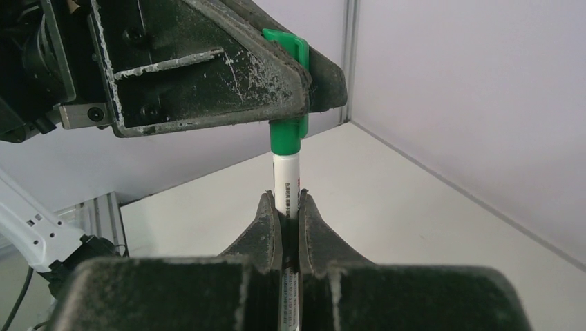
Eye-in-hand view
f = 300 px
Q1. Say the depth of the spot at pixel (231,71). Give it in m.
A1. 0.100 meters

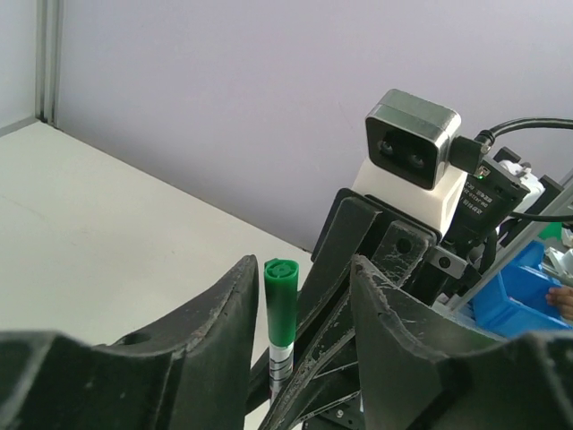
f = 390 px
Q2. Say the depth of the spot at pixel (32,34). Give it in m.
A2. 0.757 meters

